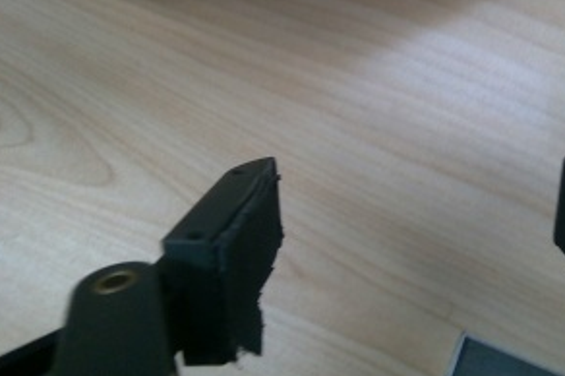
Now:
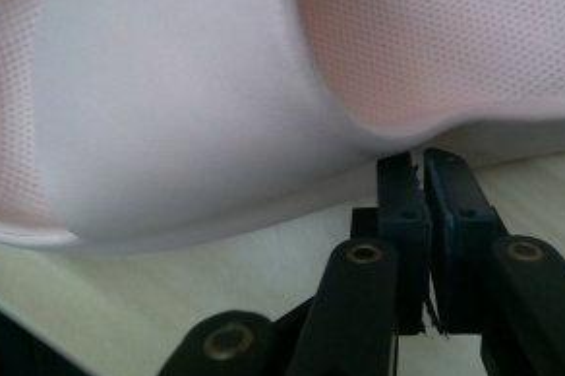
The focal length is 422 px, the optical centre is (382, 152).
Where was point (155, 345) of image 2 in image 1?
out of view
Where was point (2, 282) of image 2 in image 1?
out of view
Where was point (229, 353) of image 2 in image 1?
on the gripper
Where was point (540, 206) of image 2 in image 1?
[361, 253]
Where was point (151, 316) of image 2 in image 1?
out of view
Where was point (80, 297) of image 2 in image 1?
out of view
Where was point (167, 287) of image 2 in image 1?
out of view
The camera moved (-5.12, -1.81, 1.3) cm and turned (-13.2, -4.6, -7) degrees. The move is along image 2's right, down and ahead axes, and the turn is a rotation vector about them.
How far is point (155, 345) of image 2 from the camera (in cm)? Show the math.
Match in image 1: out of view, so can't triangulate
Depth ≈ 15.5 cm
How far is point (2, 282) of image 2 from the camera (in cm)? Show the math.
Match in image 1: out of view, so can't triangulate
Depth ≈ 16.0 cm
